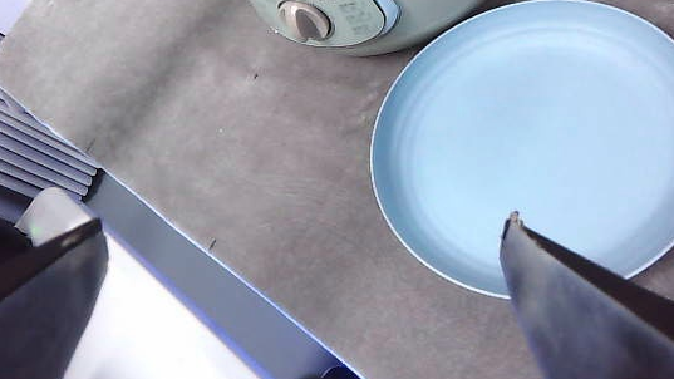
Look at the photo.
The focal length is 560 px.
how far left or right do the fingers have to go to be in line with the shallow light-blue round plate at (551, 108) 161 millimeters to the right
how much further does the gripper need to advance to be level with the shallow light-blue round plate around 234 millimeters
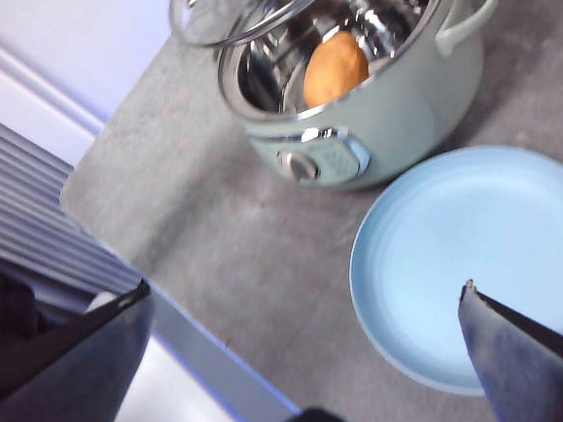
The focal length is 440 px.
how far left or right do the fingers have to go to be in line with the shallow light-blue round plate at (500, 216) 163 millimeters to the right
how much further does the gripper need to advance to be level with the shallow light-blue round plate around 229 millimeters
